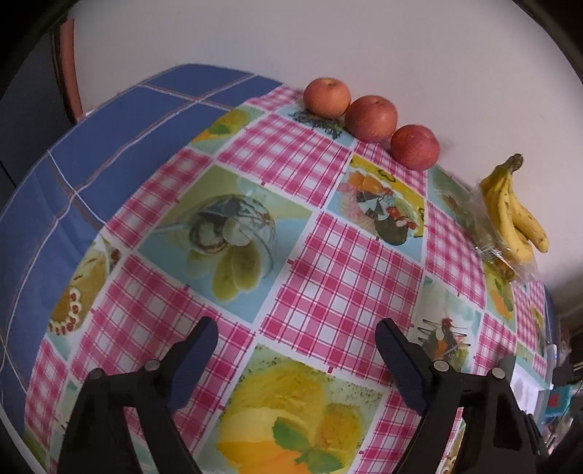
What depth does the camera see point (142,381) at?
roughly 0.057 m

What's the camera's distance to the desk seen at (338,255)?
roughly 0.194 m

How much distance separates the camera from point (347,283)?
roughly 0.185 m

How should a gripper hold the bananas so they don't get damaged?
Gently, to avoid bruising them

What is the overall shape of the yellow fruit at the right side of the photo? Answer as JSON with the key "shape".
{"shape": "long and curved"}

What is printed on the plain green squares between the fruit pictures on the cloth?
Those squares are red-and-white checked, not plain green

